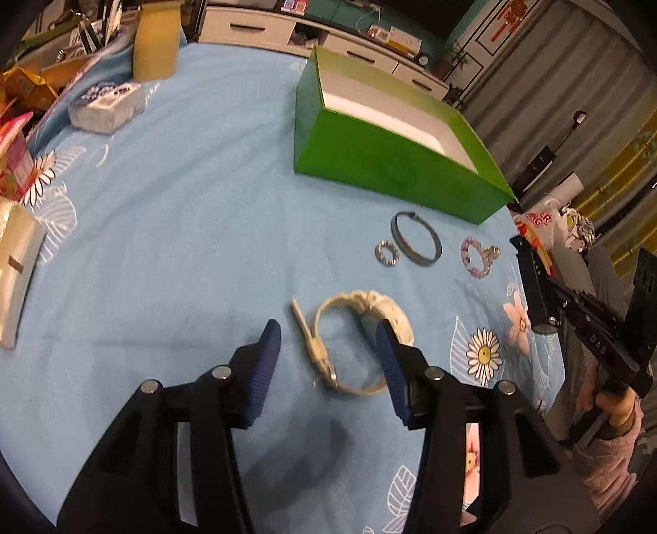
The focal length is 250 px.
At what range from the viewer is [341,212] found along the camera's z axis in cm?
21.6

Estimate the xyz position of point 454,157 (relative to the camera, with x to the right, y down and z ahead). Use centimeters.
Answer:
(21.5, -17.5, 36.5)

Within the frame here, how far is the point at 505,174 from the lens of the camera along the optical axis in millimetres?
1843

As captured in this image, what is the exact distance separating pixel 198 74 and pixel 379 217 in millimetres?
322

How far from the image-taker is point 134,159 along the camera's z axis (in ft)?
0.509

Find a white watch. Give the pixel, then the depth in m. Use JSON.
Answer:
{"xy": [361, 306], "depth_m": 0.157}

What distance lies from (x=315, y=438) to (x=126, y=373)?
116 mm

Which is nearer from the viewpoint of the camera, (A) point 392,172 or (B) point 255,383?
(B) point 255,383

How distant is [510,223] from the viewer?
39.4 centimetres

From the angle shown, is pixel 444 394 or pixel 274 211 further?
pixel 274 211

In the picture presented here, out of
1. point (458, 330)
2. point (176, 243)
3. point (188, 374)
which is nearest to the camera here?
point (188, 374)

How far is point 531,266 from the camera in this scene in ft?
0.568

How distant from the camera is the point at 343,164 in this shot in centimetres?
21.4

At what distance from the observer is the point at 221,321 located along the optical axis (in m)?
0.136

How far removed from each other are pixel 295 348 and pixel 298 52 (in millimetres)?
1885

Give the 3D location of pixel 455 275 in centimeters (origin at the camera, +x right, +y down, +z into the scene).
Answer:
(13.3, 1.6, 24.2)

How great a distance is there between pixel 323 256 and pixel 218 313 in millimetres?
86

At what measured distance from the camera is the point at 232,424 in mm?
63
